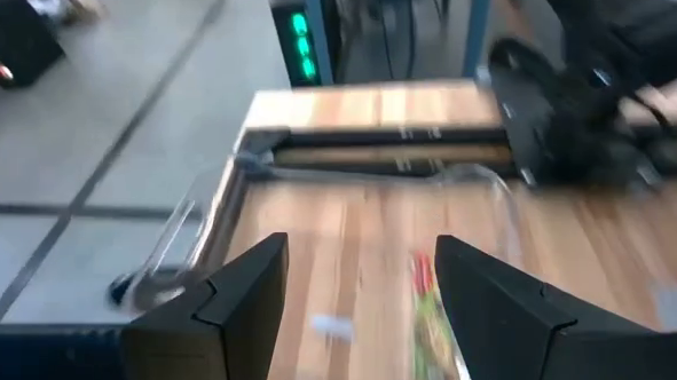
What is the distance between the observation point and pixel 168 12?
3295mm

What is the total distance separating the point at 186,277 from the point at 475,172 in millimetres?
321

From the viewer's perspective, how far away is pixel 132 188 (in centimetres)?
179.9

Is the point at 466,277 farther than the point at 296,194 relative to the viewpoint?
No

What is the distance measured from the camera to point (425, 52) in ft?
6.849

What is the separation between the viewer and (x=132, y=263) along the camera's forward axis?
149.2 cm

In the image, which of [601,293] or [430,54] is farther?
[430,54]

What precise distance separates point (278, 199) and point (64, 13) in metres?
4.000

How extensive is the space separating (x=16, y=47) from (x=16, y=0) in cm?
31.8

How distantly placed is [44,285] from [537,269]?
182.9cm

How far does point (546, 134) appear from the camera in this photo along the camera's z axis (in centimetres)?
39.5

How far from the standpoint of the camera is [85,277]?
58.35 inches

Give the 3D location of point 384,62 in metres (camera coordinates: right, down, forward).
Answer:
(0.245, -0.684, 1.987)

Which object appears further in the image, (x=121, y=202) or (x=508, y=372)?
(x=121, y=202)

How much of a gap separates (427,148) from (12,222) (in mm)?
2153

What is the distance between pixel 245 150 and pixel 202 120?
1781mm

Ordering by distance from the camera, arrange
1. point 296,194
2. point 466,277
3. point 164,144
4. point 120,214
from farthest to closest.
point 164,144 > point 120,214 > point 296,194 > point 466,277

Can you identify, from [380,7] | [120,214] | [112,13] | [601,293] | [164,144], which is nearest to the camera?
[601,293]

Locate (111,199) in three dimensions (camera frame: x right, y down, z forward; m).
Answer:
(-1.093, 0.047, 1.765)

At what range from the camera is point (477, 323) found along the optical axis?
84 mm

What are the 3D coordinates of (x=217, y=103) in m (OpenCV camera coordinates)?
(-0.721, -0.514, 2.192)

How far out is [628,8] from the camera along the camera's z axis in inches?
11.21

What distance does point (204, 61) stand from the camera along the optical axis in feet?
8.467
